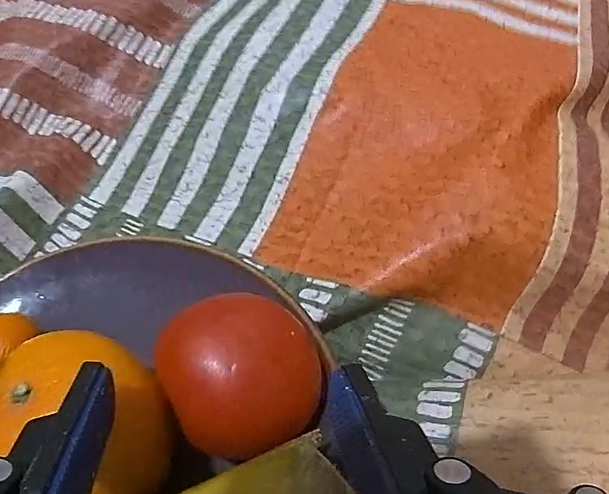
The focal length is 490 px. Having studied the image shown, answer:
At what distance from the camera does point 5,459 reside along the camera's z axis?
68 millimetres

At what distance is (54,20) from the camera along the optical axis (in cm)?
24.9

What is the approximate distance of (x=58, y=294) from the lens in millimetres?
191

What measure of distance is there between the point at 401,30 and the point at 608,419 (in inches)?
8.00

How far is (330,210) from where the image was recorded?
19.7 centimetres

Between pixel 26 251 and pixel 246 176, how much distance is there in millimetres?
114

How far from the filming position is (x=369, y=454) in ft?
0.271

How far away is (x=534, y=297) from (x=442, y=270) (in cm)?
4.1

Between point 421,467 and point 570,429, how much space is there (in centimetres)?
8.6

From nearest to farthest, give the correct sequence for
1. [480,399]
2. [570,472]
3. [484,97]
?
[570,472] → [480,399] → [484,97]

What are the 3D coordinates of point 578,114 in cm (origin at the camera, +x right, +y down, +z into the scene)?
(13.0, -6.1, 20.0)

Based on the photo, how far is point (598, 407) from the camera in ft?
0.437

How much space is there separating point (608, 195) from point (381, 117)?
0.106 metres

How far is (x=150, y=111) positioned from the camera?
25.2 centimetres

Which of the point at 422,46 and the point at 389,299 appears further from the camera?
the point at 422,46

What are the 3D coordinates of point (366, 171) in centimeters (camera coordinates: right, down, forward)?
(2.6, -3.0, 20.0)

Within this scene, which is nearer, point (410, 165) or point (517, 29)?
point (410, 165)

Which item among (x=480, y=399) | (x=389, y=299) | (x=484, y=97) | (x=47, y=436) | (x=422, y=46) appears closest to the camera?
(x=47, y=436)

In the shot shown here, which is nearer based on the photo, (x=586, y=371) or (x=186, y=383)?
(x=186, y=383)

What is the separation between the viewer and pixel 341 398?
4.13 inches

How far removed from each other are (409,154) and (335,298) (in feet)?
0.220

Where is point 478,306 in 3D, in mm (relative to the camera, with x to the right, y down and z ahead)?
(67, 22, 182)

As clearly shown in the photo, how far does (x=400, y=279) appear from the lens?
0.581 feet
